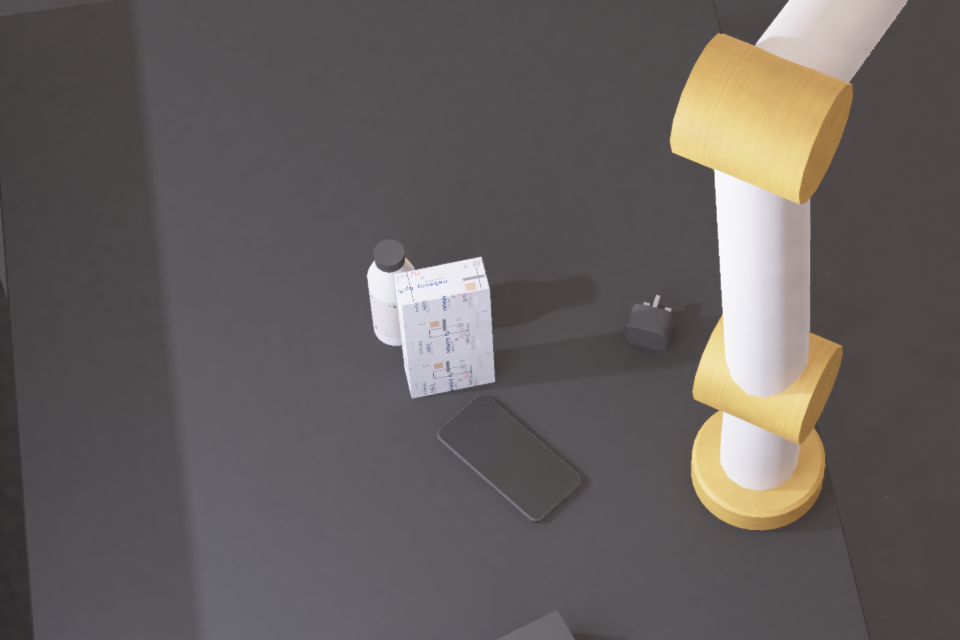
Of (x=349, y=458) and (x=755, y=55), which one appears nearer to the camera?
(x=755, y=55)

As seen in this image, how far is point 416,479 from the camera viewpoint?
273.1 centimetres

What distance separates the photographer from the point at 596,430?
2.753 metres

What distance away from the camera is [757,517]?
266.4 centimetres

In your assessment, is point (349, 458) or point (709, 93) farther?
point (349, 458)

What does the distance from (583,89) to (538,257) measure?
215 mm

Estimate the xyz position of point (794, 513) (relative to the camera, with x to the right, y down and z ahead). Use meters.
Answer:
(0.299, 0.184, 2.675)

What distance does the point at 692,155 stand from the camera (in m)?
2.101

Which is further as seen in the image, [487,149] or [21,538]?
[21,538]

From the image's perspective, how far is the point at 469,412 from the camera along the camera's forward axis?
9.051ft

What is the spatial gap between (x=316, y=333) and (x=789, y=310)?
0.634m

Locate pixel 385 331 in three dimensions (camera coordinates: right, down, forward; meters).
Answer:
(-0.094, 0.011, 2.791)

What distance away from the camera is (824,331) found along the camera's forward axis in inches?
145.98

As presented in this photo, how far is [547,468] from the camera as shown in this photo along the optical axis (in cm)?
272.3

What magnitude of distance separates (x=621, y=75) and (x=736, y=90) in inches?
36.17

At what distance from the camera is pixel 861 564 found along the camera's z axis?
353.0 centimetres

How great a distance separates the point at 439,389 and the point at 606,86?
1.341ft
